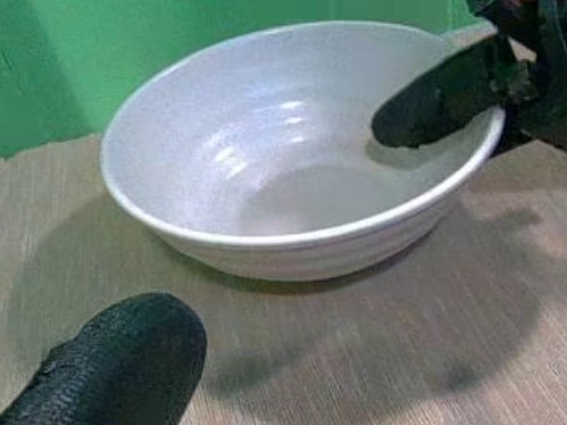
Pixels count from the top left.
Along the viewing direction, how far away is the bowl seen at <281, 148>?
roughly 0.341 m
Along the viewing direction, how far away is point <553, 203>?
roughly 0.298 m
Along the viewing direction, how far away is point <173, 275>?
roughly 0.308 m
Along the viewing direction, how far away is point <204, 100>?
roughly 0.333 m
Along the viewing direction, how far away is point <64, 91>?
roughly 0.395 m
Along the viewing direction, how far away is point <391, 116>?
roughly 0.288 m
